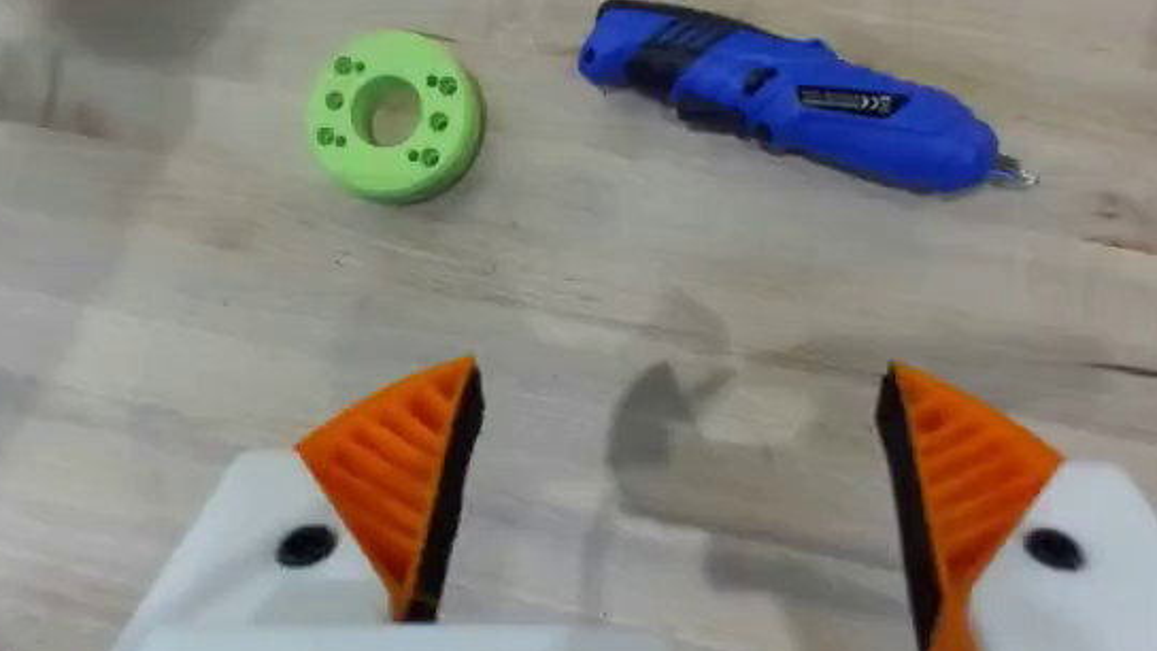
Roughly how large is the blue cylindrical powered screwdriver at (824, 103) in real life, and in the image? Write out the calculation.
Actual size ≈ 22.0 cm
Edges: (590, 36), (1014, 159)
Apparent size = √((1014 − 590)² + (159 − 36)²) = 441 px
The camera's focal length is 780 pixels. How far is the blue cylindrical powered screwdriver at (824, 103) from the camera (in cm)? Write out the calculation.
Distance from the camera = focal length × actual size ÷ apparent size = 780 × 22.0 ÷ 441 = 38.9 cm
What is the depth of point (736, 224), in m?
0.401
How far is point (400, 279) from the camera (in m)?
0.417
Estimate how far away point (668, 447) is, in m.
0.399
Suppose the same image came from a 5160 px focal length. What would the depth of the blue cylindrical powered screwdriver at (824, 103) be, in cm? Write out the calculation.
Distance from the camera = focal length × actual size ÷ apparent size = 5160 × 22.0 ÷ 441 = 257.4 cm
